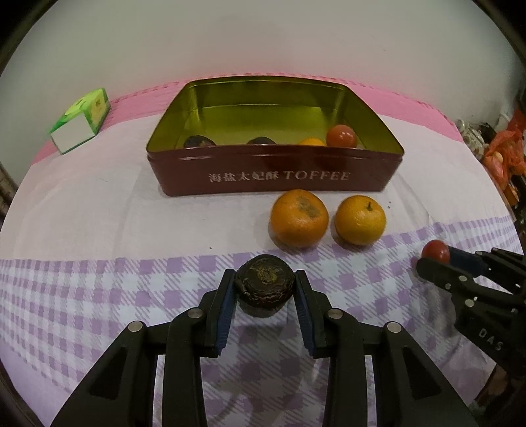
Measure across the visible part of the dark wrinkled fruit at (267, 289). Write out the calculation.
True size ≈ 3.2 cm
Endpoints: (246, 262), (281, 308)
Size in the image = sqrt((281 - 246)^2 + (308 - 262)^2) = 58 px
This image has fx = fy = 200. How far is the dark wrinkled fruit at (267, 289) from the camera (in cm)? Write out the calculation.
Distance from the camera = focal length * true size / size in the image = 200 * 3.2 / 58 = 11.0 cm
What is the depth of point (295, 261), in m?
0.147
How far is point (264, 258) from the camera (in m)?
0.117
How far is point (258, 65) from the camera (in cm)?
34.8
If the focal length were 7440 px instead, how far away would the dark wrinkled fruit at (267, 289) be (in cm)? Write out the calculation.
Distance from the camera = focal length * true size / size in the image = 7440 * 3.2 / 58 = 410.5 cm
